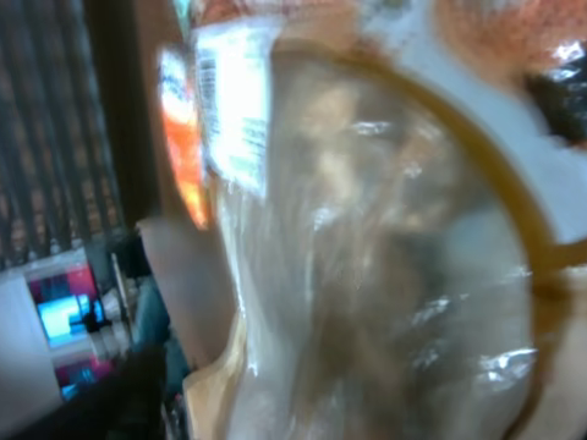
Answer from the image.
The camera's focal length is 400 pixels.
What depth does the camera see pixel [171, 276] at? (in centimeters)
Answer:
Around 49.1 centimeters
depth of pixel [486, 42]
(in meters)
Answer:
Around 0.063 meters
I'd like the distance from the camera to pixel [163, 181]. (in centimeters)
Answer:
Around 39.8 centimeters
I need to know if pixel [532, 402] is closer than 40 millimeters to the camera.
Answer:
No
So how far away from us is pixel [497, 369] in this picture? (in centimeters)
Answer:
Around 6.6 centimeters
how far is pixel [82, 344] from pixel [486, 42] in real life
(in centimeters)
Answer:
Around 262.0 centimeters
